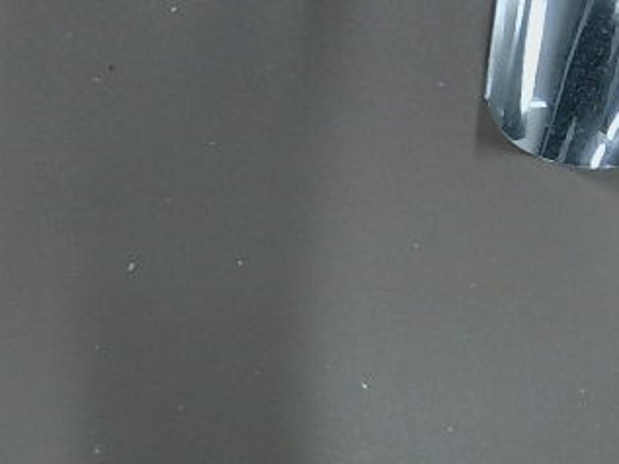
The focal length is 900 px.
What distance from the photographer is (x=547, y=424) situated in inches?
13.49

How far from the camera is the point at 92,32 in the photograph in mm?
353

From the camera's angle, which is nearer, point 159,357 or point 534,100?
point 534,100

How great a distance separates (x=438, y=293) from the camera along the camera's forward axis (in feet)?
1.13

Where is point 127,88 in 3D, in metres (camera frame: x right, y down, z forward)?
(-0.071, -0.056, 0.352)

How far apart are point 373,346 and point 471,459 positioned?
0.185ft

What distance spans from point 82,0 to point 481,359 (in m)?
0.21

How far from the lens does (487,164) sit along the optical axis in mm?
341

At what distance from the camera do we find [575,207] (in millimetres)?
339

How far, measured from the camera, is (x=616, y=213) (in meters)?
0.34

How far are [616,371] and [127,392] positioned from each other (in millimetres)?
187

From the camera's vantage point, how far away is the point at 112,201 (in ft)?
1.16

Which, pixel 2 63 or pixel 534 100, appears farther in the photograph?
pixel 2 63

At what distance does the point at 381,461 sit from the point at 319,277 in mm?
74

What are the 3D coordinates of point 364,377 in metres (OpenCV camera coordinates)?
(0.021, 0.056, 0.348)

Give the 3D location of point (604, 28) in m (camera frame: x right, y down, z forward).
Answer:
(0.105, -0.073, 0.314)

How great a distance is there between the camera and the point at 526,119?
0.33 metres

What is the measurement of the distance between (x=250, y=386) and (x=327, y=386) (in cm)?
2.9

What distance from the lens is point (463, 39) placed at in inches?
13.39

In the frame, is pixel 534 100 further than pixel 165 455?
No

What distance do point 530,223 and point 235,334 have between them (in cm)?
12.1
